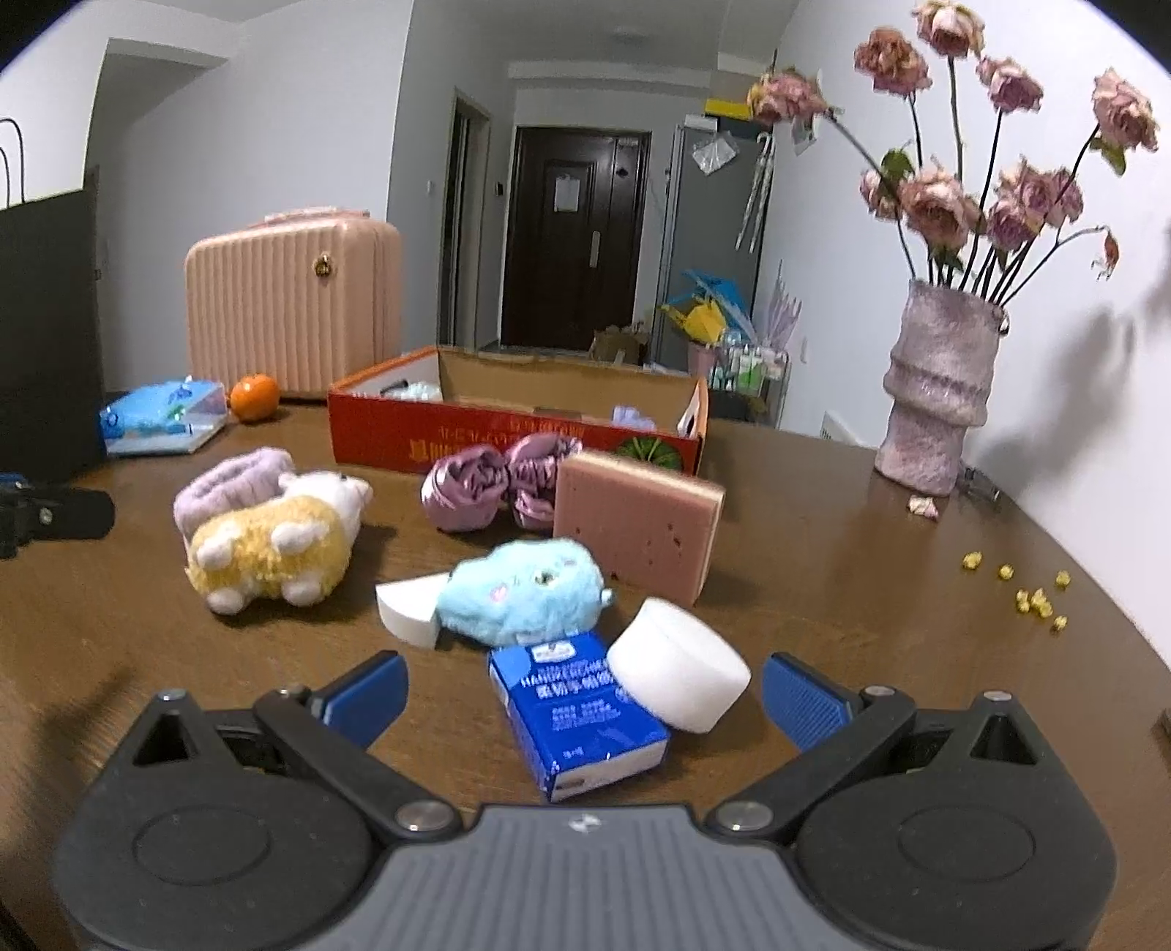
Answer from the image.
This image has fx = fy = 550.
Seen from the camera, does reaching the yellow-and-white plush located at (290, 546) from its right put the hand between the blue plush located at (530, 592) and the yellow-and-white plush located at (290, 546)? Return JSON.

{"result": "yes"}

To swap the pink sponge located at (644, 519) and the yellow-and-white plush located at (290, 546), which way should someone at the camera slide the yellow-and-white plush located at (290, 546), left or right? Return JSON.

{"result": "right"}

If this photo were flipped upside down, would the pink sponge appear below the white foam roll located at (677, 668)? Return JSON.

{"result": "yes"}

